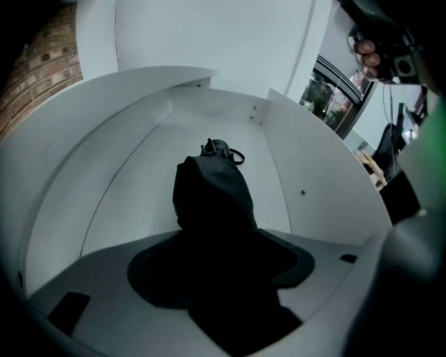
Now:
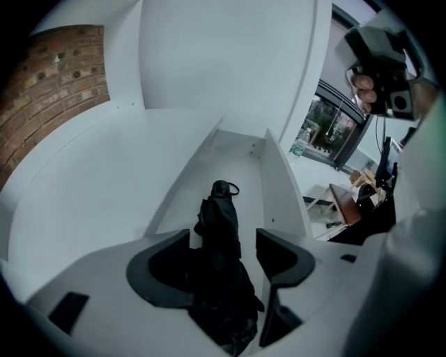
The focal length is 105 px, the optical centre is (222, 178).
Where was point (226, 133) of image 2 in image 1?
[220, 92]
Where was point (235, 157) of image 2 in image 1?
[233, 123]
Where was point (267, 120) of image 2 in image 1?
[264, 91]
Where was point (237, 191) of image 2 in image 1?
[241, 159]
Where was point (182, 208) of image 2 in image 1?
[164, 187]
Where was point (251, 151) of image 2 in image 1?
[251, 116]
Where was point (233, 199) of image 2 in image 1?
[238, 166]
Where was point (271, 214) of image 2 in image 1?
[296, 185]
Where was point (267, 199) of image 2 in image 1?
[285, 167]
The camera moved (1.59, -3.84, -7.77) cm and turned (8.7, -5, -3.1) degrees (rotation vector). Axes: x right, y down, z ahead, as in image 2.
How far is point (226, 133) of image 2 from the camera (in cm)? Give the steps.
Match in image 1: (220, 92)
Lens distortion: too large to triangulate
Estimated depth: about 35.3 cm
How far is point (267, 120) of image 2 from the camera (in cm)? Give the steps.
Match in image 1: (264, 91)
Lens distortion: too large to triangulate
Estimated depth: about 60.1 cm
